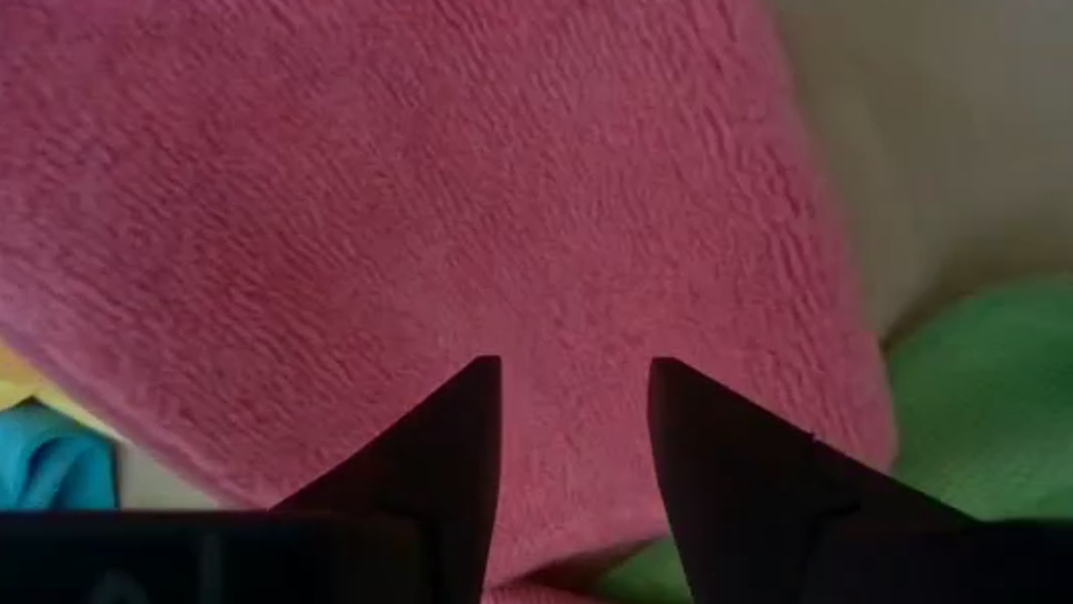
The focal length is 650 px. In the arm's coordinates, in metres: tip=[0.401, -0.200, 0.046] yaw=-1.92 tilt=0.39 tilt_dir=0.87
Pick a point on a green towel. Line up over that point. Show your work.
Green towel: at (1029, 374)
Going straight down, the gripper lands at: (635, 333)
Error right in the picture ≈ 0.069 m
Error up in the picture ≈ 0.004 m
Picture right, in the arm's axes = (cos(yaw), sin(yaw)) = (cos(-1.92), sin(-1.92)) = (-0.342, -0.940)
Picture up, in the arm's axes = (-sin(yaw), cos(yaw)) = (0.940, -0.342)
Move = error right * picture right + error up * picture up = 0.069 * (-0.342, -0.940) + 0.004 * (0.940, -0.342) = (-0.020, -0.066) m
Goal = tip + move = (0.401, -0.200) + (-0.020, -0.066) = (0.381, -0.266) m
Distance to move = sqrt((-0.020)^2 + (-0.066)^2) = 0.069 m
Already lined up (within 0.02 m)? 0.069 >= 0.02, so no
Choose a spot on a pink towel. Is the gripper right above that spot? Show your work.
Pink towel: at (311, 153)
Going straight down, the gripper lands at: (635, 333)
Error right in the picture ≈ -0.071 m
Error up in the picture ≈ 0.039 m
Picture right, in the arm's axes = (cos(yaw), sin(yaw)) = (cos(-1.92), sin(-1.92)) = (-0.342, -0.940)
Picture up, in the arm's axes = (-sin(yaw), cos(yaw)) = (0.940, -0.342)
Move = error right * picture right + error up * picture up = -0.071 * (-0.342, -0.940) + 0.039 * (0.940, -0.342) = (0.061, 0.053) m
Goal = tip + move = (0.401, -0.200) + (0.061, 0.053) = (0.462, -0.147) m
Distance to move = sqrt(0.061^2 + 0.053^2) = 0.081 m
Lined up (within 0.02 m)? 0.081 >= 0.02, so no
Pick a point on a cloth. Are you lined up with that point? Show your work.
Cloth: at (17, 458)
Going straight down, the gripper lands at: (635, 333)
Error right in the picture ≈ -0.225 m
Error up in the picture ≈ -0.069 m
Picture right, in the arm's axes = (cos(yaw), sin(yaw)) = (cos(-1.92), sin(-1.92)) = (-0.342, -0.940)
Picture up, in the arm's axes = (-sin(yaw), cos(yaw)) = (0.940, -0.342)
Move = error right * picture right + error up * picture up = -0.225 * (-0.342, -0.940) + (-0.069) * (0.940, -0.342) = (0.012, 0.235) m
Goal = tip + move = (0.401, -0.200) + (0.012, 0.235) = (0.413, 0.035) m
Distance to move = sqrt(0.012^2 + 0.235^2) = 0.235 m
Lined up (within 0.02 m)? 0.235 >= 0.02, so no
